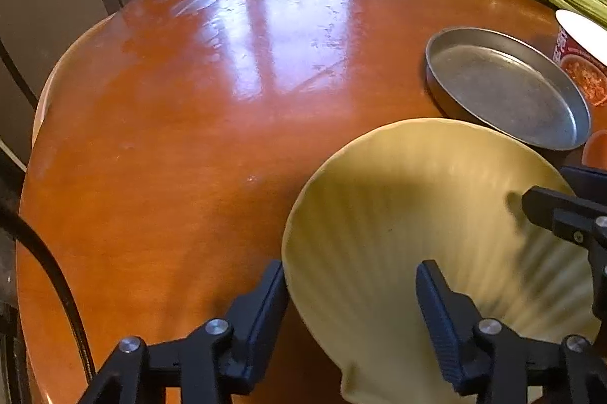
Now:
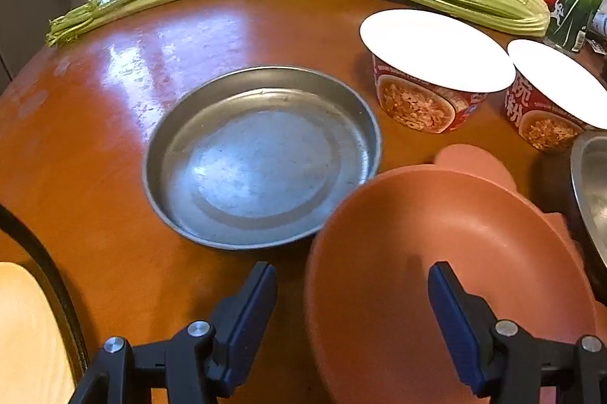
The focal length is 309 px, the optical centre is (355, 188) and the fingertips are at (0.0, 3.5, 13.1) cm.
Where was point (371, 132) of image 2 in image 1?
[578, 102]
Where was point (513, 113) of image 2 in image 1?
out of view
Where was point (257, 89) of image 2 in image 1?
[482, 46]
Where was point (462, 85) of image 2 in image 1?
out of view
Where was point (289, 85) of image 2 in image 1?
[509, 52]
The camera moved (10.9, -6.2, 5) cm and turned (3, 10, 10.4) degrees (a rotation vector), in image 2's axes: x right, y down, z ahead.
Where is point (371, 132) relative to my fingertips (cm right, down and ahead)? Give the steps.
Match in image 1: (578, 102)
Lens distortion: too large to triangulate
Depth ~ 18.1 cm
Right of the camera = (x - centre x) * depth / focal length = (371 - 355) * 18.1 / 309 = 0.9 cm
Down from the camera = (y - centre y) * depth / focal length = (132 - 188) * 18.1 / 309 = -3.3 cm
Offset = (right, down, depth) - fingertips = (0.9, -3.3, 18.1) - (0.0, 3.5, 13.1) = (0.9, -6.8, 5.0) cm
Between the fingers? no
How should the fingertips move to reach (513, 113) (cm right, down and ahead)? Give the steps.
Match in image 1: out of view, so can't triangulate
Depth ~ 21.4 cm
Right of the camera ~ 12.4 cm
Down from the camera ~ -5.9 cm
Offset = (right, down, depth) - fingertips = (12.4, -5.9, 21.4) - (0.0, 3.5, 13.1) = (12.4, -9.4, 8.3) cm
Between the fingers? no
